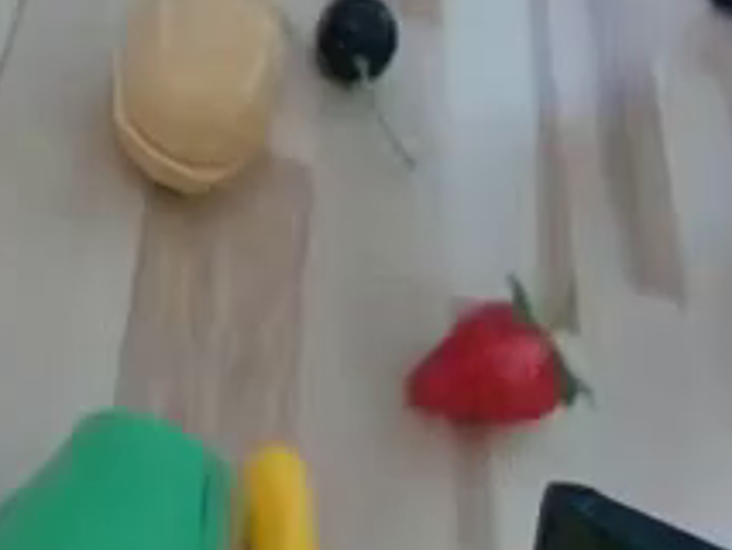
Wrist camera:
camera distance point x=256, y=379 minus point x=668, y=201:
-4.9 inches
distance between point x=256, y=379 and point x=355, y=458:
1.2 inches
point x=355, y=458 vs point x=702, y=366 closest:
point x=355, y=458
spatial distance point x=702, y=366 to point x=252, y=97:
6.6 inches
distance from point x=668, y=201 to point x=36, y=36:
8.4 inches
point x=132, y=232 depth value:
10.7 inches
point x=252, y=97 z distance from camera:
10.6 inches
